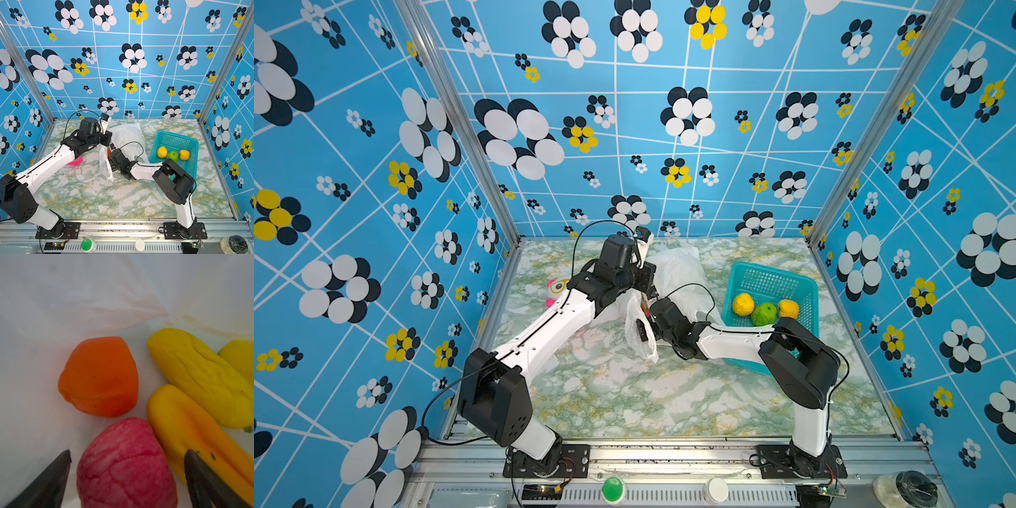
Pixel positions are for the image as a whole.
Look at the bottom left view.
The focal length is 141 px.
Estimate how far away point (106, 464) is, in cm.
8.7
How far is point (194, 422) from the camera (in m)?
0.116
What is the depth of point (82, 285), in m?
0.251
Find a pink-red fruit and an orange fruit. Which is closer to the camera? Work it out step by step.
Pink-red fruit: pixel (125, 465), depth ≈ 8.5 cm
Orange fruit: pixel (99, 377), depth ≈ 11.7 cm
Comparison: 8.5 < 11.7
Closer: pink-red fruit
